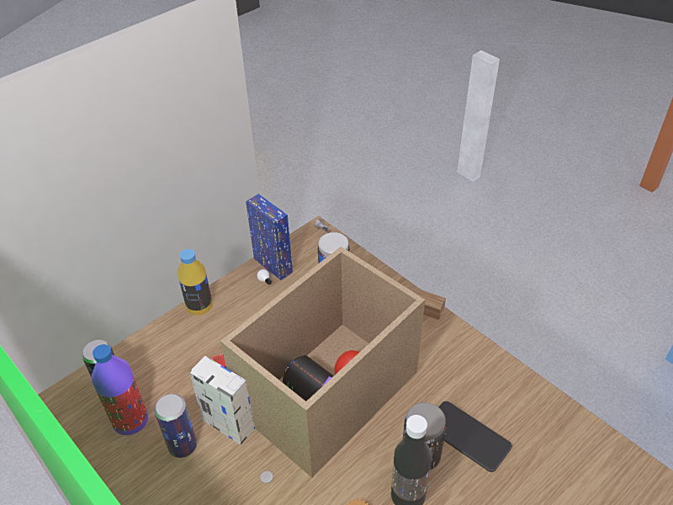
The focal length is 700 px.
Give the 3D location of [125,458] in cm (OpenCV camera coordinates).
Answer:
(-38.1, 37.2, 127.4)

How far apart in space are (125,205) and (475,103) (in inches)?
65.10

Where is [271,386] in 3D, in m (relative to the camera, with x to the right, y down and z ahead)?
(-0.105, 0.216, 1.134)

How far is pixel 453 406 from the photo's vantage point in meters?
1.33

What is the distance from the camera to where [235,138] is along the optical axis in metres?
1.75

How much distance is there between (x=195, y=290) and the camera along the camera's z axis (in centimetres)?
145.2

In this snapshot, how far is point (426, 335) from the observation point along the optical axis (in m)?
1.46

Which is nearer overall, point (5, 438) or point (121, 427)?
point (121, 427)

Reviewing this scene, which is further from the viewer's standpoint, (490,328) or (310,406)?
(490,328)

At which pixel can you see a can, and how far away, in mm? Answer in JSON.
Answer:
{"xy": [176, 425], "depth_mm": 1194}

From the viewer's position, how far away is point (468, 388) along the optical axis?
136.6 cm

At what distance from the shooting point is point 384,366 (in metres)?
1.25

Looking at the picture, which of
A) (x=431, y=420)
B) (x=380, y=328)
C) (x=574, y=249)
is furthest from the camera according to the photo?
(x=574, y=249)

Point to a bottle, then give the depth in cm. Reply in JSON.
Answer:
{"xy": [193, 284], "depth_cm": 143.7}

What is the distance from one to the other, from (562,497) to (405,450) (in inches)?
12.86

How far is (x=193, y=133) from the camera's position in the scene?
1.65 meters

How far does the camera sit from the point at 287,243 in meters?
1.52

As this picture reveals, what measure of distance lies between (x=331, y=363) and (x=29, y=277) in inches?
27.22

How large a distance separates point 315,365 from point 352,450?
168 mm

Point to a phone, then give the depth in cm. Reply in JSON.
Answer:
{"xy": [474, 438], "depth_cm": 128.2}
